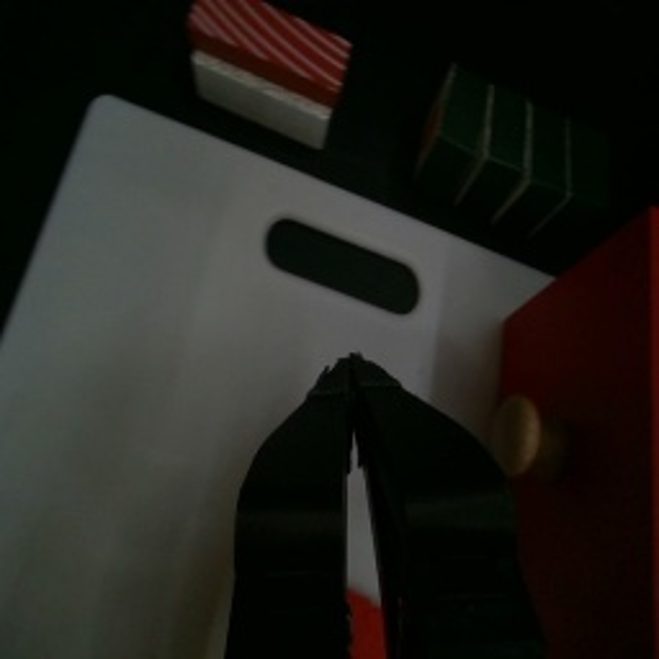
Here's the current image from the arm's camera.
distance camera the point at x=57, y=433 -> 0.183 metres.
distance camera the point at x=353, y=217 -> 0.230 metres.
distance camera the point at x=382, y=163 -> 0.243 metres.
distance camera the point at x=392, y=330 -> 0.220 metres.
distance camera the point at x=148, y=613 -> 0.172 metres.
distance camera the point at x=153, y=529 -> 0.181 metres.
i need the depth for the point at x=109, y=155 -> 0.215 metres.
